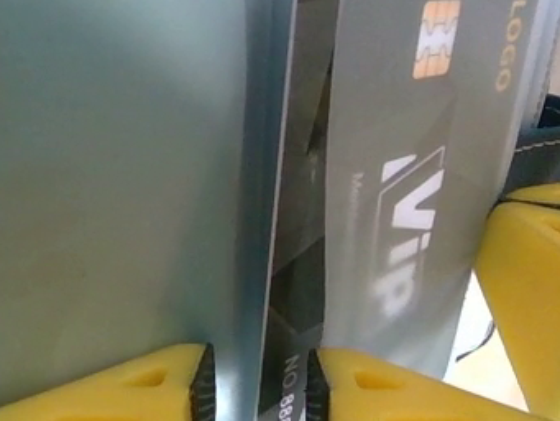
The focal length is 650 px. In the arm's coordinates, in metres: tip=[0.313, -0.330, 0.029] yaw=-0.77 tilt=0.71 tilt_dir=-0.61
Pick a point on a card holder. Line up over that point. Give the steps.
Card holder: at (22, 60)
Going straight down, the gripper lands at: (262, 376)
Error right in the image ≈ -0.029 m
Error up in the image ≈ 0.050 m
Image right, in the arm's axes = (cos(yaw), sin(yaw)) = (cos(-0.77), sin(-0.77)) = (0.718, -0.696)
Image up, in the arm's axes = (-sin(yaw), cos(yaw)) = (0.696, 0.718)
Move = error right × image right + error up × image up = -0.029 × (0.718, -0.696) + 0.050 × (0.696, 0.718) = (0.014, 0.056) m
New position = tip + move = (0.313, -0.330) + (0.014, 0.056) = (0.327, -0.274) m
Distance to move = √(0.014² + 0.056²) = 0.058 m
Lined up before moving (within 0.02 m)? 0.058 ≥ 0.02, so no
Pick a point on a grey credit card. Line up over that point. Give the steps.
Grey credit card: at (408, 51)
Going straight down, the gripper lands at: (262, 376)
Error right in the image ≈ 0.021 m
Error up in the image ≈ 0.046 m
Image right, in the arm's axes = (cos(yaw), sin(yaw)) = (cos(-0.77), sin(-0.77)) = (0.718, -0.696)
Image up, in the arm's axes = (-sin(yaw), cos(yaw)) = (0.696, 0.718)
Move = error right × image right + error up × image up = 0.021 × (0.718, -0.696) + 0.046 × (0.696, 0.718) = (0.047, 0.018) m
New position = tip + move = (0.313, -0.330) + (0.047, 0.018) = (0.360, -0.312) m
Distance to move = √(0.047² + 0.018²) = 0.050 m
Lined up before moving (within 0.02 m)? 0.050 ≥ 0.02, so no
